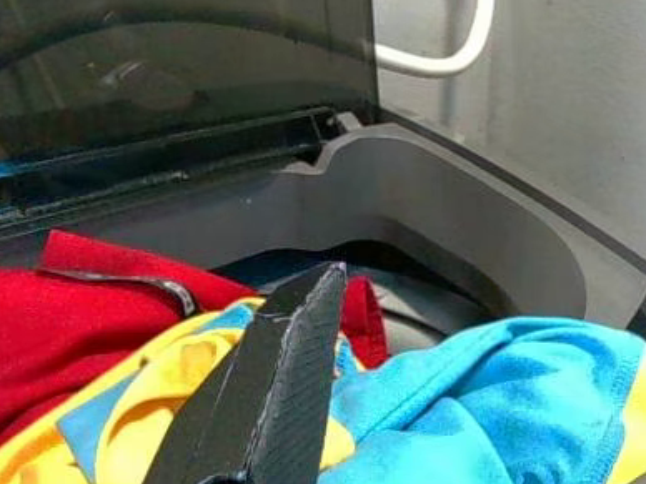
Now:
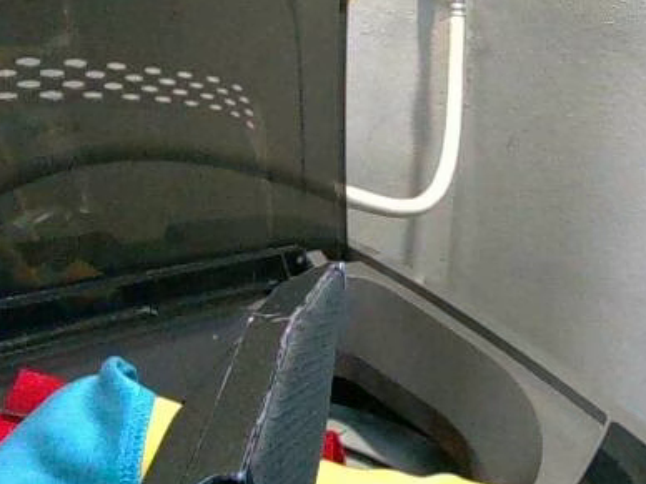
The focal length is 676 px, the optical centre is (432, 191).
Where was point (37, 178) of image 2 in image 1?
[49, 37]
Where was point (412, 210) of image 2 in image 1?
[446, 70]
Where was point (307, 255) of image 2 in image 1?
[337, 116]
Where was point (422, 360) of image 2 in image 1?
[460, 219]
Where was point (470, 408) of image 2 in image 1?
[511, 265]
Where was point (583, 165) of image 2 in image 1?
[629, 20]
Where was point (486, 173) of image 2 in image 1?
[525, 35]
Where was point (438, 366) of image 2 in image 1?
[478, 225]
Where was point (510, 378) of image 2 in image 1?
[552, 233]
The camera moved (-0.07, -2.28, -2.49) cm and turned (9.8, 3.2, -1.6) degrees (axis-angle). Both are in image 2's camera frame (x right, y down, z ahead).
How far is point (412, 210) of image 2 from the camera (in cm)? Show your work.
Match in image 1: (446, 70)
Lens distortion: small
With the camera's turn undone = (446, 70) rotated by (-9.8, -3.2, 1.6) degrees = (410, 187)
Parallax in y = 187 − 210 = -23 px
Pixels from centre = 187 − 191 = -4 px
Depth = (focal length × move down − pixels from centre × move ahead) ÷ parallax = (676 × (-2.28) − (-4) × (-2.49)) ÷ (-23) = (-1541.28 − 9.96) ÷ (-23) = -1551.24 ÷ (-23) = 67.4 cm
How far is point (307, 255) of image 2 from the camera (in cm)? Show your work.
Match in image 1: (337, 116)
Lens distortion: small
With the camera's turn undone = (337, 116) rotated by (-9.8, -3.2, 1.6) degrees = (299, 229)
Parallax in y = 229 − 255 = -26 px
Pixels from centre = 229 − 191 = 38 px
Depth = (focal length × move down − pixels from centre × move ahead) ÷ parallax = (676 × (-2.28) − 38 × (-2.49)) ÷ (-26) = (-1541.28 − (-94.62)) ÷ (-26) = -1446.66 ÷ (-26) = 55.6 cm
